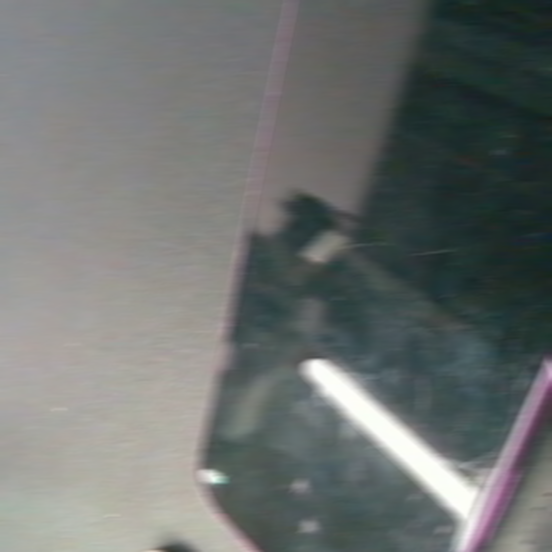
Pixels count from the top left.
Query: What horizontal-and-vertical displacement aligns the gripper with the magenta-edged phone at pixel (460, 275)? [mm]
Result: Right: 33 mm and up: 30 mm
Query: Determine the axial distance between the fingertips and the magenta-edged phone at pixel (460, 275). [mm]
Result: About 28 mm
